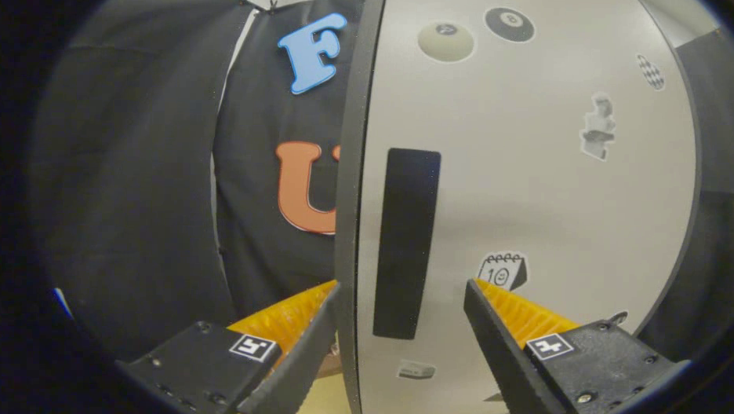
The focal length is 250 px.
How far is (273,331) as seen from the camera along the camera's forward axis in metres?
0.09

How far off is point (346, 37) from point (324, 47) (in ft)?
0.33

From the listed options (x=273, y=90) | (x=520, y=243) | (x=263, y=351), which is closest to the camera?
(x=263, y=351)

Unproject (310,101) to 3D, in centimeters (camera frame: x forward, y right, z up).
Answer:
(84.3, -22.1, 43.6)

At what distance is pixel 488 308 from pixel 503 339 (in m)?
0.03

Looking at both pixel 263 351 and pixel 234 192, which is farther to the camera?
pixel 234 192

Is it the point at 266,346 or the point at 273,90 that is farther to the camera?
the point at 273,90

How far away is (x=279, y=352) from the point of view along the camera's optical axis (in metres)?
0.08

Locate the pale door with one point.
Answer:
(532, 197)

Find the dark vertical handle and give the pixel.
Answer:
(406, 243)

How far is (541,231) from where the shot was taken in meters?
0.15

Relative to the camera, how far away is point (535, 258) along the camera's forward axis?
15.9 cm

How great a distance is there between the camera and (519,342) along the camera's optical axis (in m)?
0.08

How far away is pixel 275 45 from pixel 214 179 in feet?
2.33

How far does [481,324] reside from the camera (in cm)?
11.5

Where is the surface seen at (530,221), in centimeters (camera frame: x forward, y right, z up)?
(15.7, 11.8, -1.5)

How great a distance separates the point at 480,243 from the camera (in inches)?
6.57

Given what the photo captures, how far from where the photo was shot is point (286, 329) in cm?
9.9

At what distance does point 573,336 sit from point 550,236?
117 millimetres
